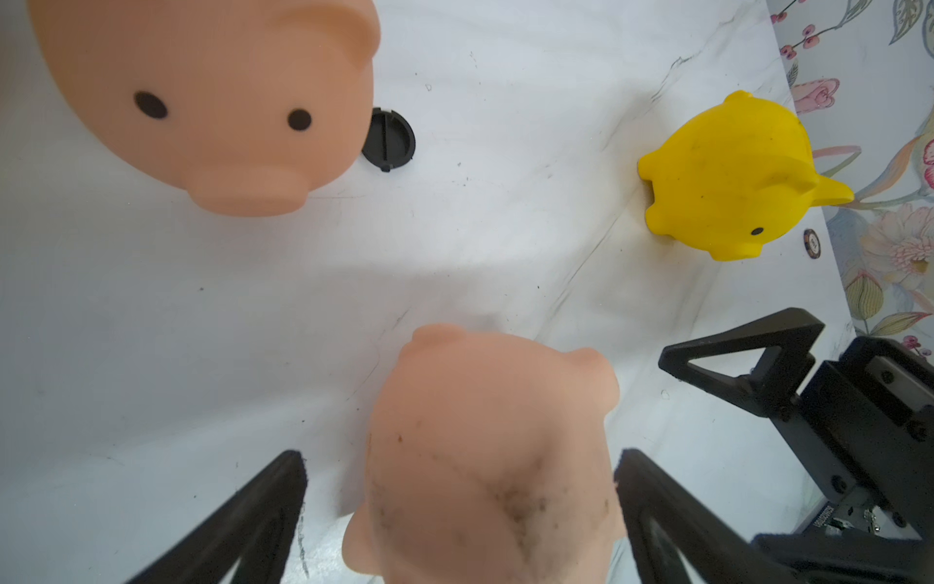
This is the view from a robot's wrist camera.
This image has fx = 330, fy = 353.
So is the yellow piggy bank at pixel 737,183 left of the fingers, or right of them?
right
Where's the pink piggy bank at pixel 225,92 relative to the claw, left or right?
left
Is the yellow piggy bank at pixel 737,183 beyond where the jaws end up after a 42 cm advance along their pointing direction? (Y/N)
N
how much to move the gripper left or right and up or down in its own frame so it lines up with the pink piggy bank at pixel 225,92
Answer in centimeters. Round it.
left: 7 cm, up: 9 cm
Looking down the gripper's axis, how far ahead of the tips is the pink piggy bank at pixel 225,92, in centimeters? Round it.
approximately 4 cm
